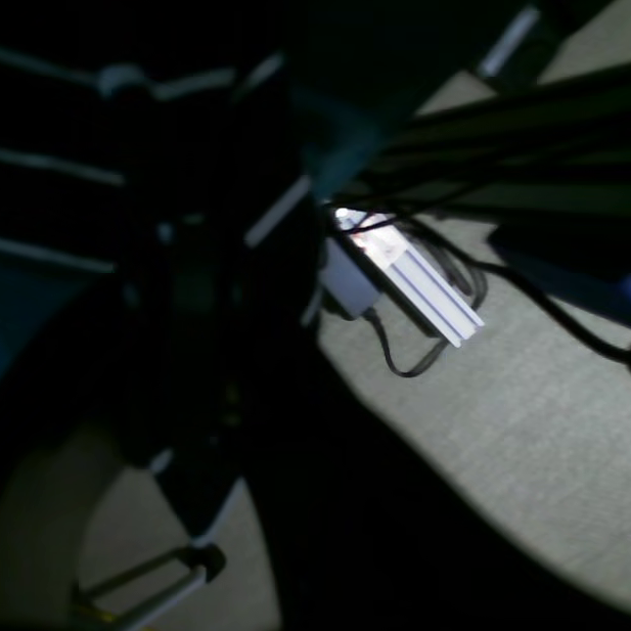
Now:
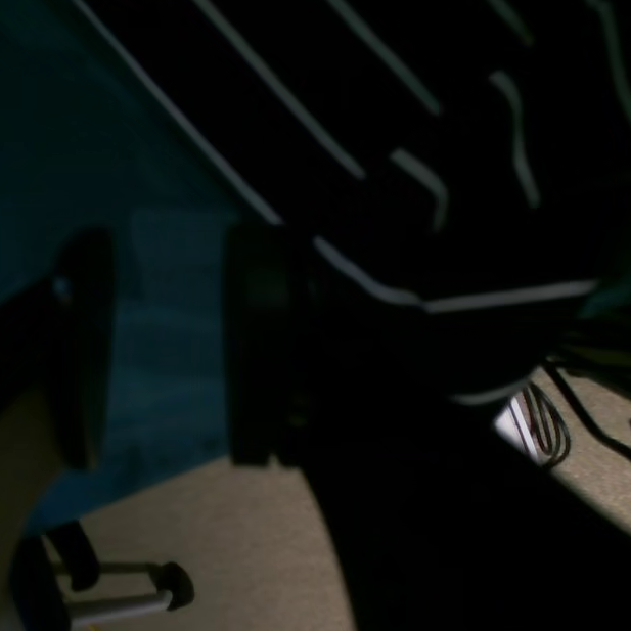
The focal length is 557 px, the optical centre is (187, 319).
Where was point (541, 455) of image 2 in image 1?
[465, 298]
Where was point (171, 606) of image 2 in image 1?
[208, 578]
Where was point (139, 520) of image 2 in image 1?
[147, 514]
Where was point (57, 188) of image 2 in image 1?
out of view
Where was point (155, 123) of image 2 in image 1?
out of view
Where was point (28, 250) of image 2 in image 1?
out of view
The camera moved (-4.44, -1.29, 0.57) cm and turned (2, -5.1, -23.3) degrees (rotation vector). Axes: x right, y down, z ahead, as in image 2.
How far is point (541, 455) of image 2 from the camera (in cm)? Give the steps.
Same point in image 1: (465, 298)
Lens distortion: small
With the camera's turn undone = (465, 298) rotated by (-2, 5.1, 23.3) degrees = (510, 444)
Parallax in x = 510 - 541 = -31 px
Pixels from centre = 510 - 187 = 323 px
Depth = (focal length × move right - pixels from centre × move ahead) / parallax = (557 × (-4.44) - 323 × 0.57) / (-31) = (-2473.08 - 184.11) / (-31) = -2657.19 / (-31) = 85.7 cm
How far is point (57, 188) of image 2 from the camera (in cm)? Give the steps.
Same point in image 1: out of view, so can't triangulate
Depth ≈ 18.2 cm
